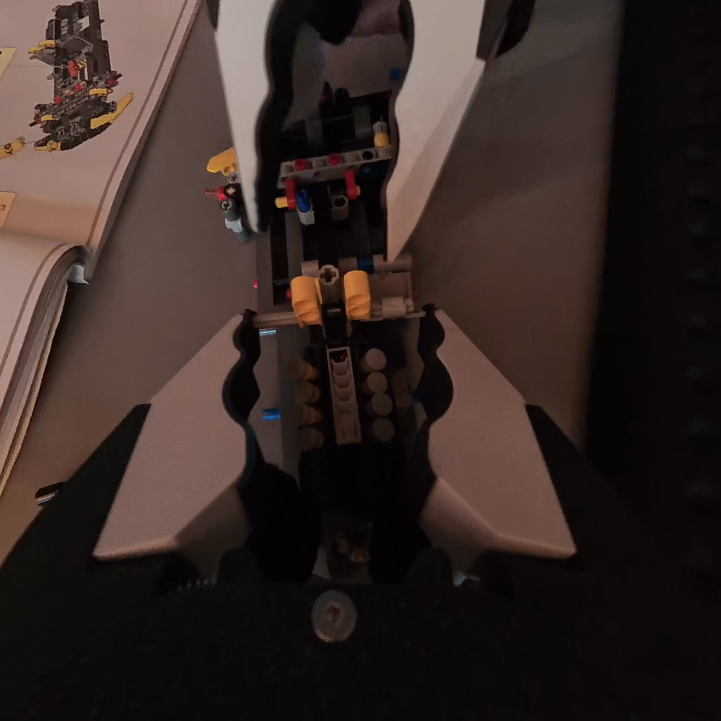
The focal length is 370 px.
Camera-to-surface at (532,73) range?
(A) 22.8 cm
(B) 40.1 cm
(A) 22.8 cm

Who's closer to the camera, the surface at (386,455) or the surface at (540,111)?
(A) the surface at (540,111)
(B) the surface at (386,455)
(B) the surface at (386,455)

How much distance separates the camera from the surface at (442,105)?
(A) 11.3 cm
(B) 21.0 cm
(A) 11.3 cm

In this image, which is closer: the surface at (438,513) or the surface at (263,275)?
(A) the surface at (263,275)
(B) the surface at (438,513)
(B) the surface at (438,513)

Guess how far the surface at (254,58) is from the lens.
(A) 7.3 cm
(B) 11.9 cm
(B) 11.9 cm

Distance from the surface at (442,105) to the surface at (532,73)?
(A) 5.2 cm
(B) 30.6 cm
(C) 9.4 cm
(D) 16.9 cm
(D) 16.9 cm

